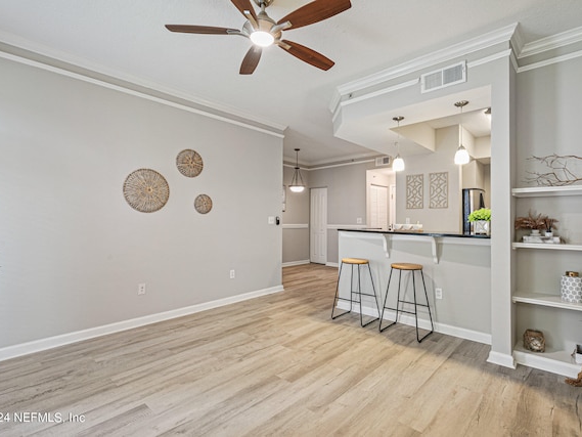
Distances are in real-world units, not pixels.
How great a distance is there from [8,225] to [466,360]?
4.31 m

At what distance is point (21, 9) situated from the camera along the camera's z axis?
7.96 ft

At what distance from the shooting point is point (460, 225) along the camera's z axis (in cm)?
486

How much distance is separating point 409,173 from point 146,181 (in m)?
4.39

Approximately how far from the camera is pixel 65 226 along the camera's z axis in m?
3.03

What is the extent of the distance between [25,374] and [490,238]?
14.0 feet

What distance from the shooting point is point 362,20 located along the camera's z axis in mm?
2437

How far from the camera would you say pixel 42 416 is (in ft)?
6.41

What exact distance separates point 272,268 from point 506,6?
426 cm

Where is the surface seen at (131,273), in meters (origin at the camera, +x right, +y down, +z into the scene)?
(-1.85, 0.64, 3.48)

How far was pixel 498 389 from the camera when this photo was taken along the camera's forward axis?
2.14m

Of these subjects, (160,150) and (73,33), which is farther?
(160,150)

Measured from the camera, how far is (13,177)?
2774 mm

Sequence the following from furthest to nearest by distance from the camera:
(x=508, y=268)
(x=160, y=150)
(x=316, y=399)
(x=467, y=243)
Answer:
1. (x=160, y=150)
2. (x=467, y=243)
3. (x=508, y=268)
4. (x=316, y=399)

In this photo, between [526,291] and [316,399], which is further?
[526,291]

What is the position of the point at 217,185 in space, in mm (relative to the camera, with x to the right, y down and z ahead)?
(-1060, -471, 4300)

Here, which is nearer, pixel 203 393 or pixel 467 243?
pixel 203 393

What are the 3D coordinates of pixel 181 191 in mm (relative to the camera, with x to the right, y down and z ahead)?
(-1430, -347, 3913)

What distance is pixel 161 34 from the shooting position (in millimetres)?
2698

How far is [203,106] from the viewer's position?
4130mm

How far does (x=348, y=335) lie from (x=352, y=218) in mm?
4475

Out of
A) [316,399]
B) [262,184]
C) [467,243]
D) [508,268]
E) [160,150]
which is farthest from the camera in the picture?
[262,184]

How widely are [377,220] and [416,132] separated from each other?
127 inches
